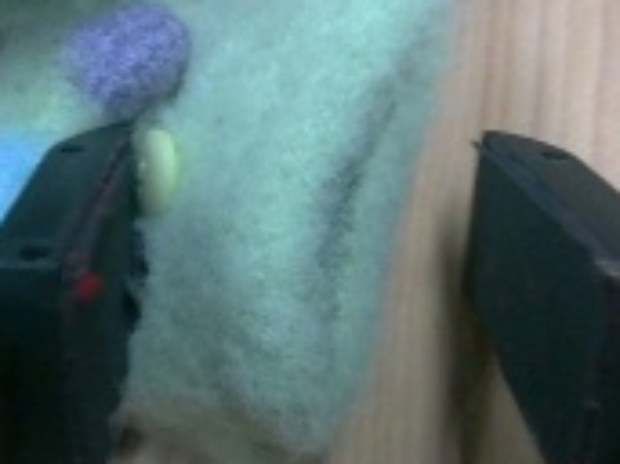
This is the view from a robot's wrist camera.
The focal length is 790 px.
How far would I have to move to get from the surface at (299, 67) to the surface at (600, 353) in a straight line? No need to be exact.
2 inches
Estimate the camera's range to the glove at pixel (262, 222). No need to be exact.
3 inches
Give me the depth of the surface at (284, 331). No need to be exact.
3 inches
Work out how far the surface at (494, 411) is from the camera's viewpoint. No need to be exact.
4 inches
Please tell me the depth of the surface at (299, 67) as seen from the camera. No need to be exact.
4 inches
